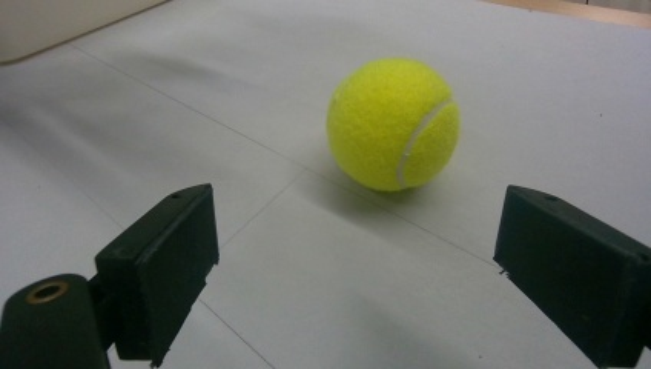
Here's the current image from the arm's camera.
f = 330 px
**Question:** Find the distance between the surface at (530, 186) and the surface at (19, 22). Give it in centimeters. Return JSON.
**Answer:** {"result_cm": 43.7}

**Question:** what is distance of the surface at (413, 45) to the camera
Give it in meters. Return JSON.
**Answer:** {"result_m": 0.298}

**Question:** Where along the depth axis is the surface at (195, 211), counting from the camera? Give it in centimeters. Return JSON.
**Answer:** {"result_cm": 8.4}

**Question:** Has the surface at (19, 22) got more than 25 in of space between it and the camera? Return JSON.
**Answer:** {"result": false}

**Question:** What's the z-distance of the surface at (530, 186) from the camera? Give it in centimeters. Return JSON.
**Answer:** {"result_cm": 18.4}

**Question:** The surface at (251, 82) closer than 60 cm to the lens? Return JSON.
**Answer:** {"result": true}

